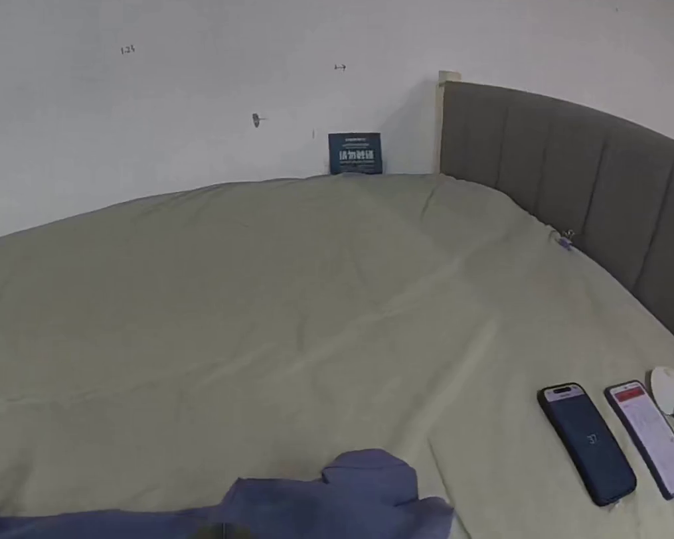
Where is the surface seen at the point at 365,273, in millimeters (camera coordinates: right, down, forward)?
(44, 5, 585)

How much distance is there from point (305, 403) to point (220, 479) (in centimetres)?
11.5

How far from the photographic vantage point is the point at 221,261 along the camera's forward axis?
616 millimetres

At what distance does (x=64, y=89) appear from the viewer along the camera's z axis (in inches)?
33.93

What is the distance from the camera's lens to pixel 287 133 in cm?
115.6

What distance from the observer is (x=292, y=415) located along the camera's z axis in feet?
1.120

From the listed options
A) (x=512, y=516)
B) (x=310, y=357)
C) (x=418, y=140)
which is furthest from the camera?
(x=418, y=140)

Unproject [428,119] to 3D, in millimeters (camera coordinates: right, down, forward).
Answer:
(331, -516, 1256)

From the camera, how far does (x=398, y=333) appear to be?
1.514 ft

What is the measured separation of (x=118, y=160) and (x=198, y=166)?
25.0 cm

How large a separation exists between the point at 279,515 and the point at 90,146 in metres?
1.166

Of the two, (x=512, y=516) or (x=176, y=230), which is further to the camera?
(x=176, y=230)

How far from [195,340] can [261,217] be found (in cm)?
43.6

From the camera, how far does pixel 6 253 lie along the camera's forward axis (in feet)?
2.391

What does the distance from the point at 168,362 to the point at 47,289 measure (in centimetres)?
35.6

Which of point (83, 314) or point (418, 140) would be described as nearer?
point (83, 314)

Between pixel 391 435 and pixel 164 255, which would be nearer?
pixel 391 435

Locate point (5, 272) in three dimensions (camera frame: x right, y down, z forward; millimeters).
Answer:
(-718, -39, 618)

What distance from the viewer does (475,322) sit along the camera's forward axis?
1.608ft

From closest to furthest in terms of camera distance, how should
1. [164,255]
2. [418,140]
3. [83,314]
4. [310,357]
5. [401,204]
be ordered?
[310,357]
[83,314]
[164,255]
[401,204]
[418,140]

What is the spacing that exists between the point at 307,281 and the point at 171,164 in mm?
769

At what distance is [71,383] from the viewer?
1.125 ft

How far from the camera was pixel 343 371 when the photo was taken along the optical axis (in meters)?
0.400
